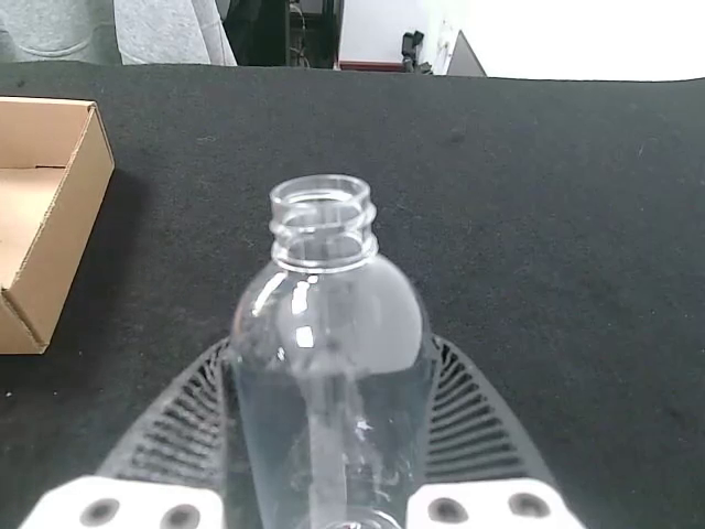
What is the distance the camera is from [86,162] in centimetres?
30.4

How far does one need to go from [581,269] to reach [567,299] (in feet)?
0.091

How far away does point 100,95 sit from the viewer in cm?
40.6

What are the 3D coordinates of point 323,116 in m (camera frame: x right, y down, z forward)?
(-0.018, -0.115, 0.400)

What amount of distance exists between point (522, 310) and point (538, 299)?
1.3cm

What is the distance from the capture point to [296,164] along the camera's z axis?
35.9 cm

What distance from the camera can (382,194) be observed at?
342 mm

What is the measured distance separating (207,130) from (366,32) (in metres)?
1.623

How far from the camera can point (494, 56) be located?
1.032 m

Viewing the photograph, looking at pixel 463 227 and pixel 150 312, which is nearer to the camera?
pixel 150 312

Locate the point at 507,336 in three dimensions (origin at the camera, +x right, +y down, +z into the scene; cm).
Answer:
(8.8, 4.2, 27.3)

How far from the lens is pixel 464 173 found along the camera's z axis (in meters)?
0.362

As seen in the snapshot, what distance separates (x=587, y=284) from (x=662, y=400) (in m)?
0.075

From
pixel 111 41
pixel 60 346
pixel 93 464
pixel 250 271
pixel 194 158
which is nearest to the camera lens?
pixel 93 464

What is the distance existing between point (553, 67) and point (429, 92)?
52.0 cm

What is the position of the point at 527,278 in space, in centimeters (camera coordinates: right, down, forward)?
(10.9, 1.1, 30.1)

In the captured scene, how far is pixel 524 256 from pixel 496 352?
7.6 cm

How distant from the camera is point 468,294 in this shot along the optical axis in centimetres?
29.1

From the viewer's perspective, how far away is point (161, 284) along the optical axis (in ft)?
0.931

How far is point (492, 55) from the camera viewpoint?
1037mm

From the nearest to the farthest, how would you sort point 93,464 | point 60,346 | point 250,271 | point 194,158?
point 93,464
point 60,346
point 250,271
point 194,158

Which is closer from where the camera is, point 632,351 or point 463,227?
point 632,351
